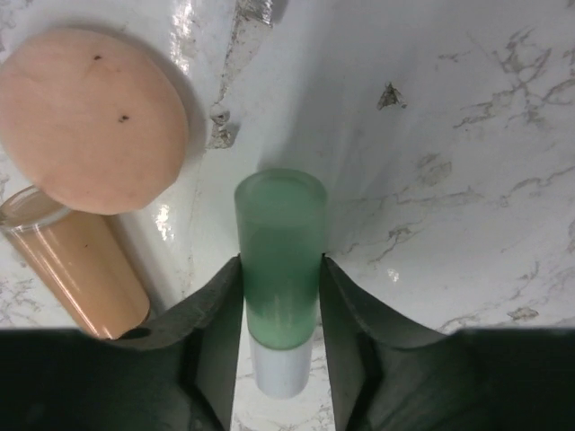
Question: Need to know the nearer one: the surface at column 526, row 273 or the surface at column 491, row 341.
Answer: The surface at column 491, row 341

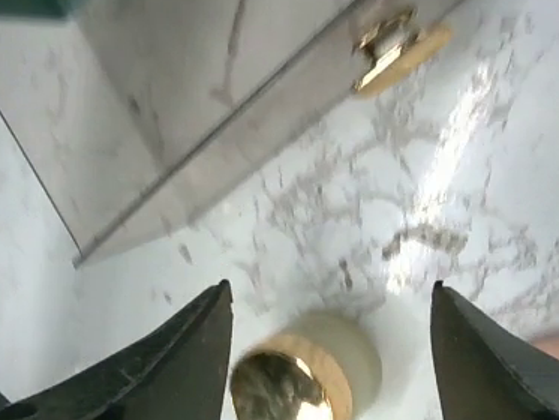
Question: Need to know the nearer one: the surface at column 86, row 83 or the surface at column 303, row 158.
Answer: The surface at column 303, row 158

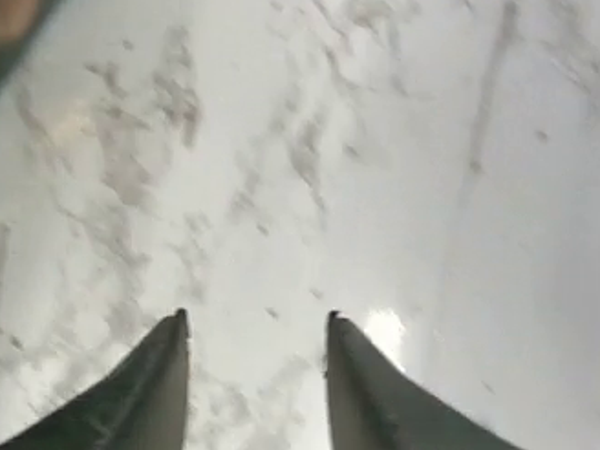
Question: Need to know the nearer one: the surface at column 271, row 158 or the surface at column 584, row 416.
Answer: The surface at column 584, row 416

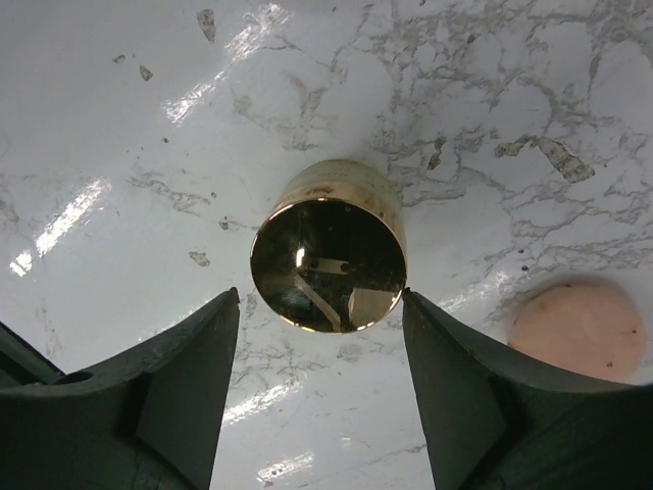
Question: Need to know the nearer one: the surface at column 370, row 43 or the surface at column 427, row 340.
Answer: The surface at column 427, row 340

